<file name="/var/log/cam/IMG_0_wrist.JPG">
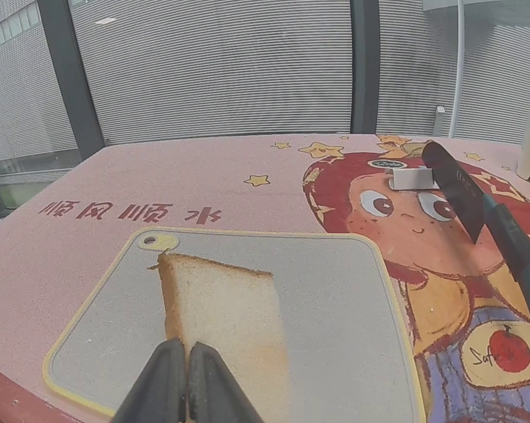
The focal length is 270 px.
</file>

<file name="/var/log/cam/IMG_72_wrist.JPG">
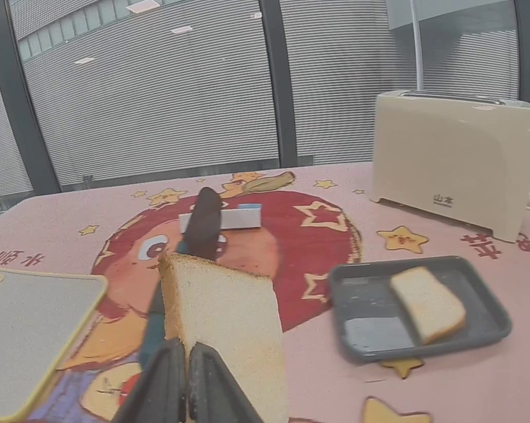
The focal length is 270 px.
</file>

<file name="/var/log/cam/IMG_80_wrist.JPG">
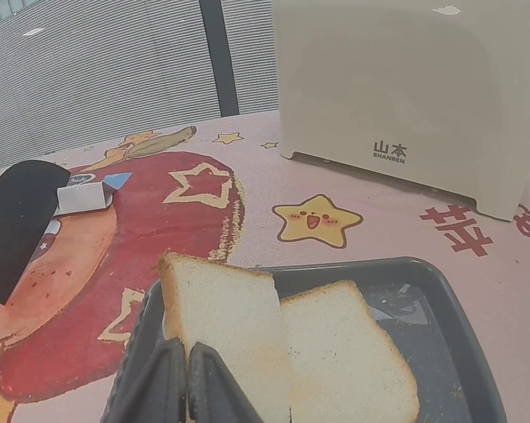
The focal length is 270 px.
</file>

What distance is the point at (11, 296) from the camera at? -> Roughly 13.5 centimeters
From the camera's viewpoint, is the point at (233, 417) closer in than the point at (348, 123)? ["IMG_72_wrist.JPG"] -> Yes
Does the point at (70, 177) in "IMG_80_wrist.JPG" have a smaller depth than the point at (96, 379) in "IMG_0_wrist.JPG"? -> No
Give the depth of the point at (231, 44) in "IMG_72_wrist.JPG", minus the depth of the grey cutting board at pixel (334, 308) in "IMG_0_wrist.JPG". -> 87.8 centimeters
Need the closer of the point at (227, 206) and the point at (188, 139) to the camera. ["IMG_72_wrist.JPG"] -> The point at (227, 206)
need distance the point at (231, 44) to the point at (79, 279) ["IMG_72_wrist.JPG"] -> Roughly 117.8 centimeters
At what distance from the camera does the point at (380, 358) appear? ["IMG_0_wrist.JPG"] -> Roughly 17.0 centimeters
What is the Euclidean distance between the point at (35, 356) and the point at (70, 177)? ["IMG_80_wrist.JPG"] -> Roughly 27.8 centimeters
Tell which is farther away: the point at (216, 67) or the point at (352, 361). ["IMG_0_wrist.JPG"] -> The point at (216, 67)
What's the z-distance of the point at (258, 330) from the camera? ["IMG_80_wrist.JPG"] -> Roughly 10.5 centimeters
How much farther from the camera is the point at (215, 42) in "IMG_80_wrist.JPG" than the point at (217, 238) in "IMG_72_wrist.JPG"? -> 51.4 centimeters
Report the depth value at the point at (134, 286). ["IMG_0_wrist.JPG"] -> Roughly 21.8 centimeters
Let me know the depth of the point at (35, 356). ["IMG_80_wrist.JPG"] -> Roughly 10.3 centimeters
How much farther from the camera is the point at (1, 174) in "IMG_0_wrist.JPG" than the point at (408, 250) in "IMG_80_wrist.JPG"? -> 126.8 centimeters
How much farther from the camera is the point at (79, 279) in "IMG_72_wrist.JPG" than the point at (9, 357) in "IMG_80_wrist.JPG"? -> 18.3 centimeters
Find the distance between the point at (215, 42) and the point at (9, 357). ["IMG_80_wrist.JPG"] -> Roughly 103.3 centimeters
